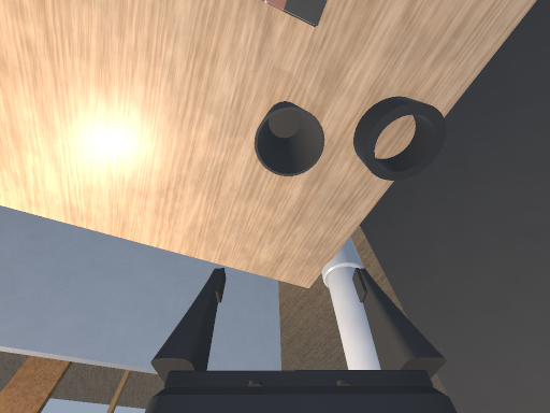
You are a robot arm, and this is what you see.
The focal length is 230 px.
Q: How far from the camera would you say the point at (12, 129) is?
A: ~32.8 cm
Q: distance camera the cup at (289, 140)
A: ~32.9 cm
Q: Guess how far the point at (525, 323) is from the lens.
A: ~40.2 cm
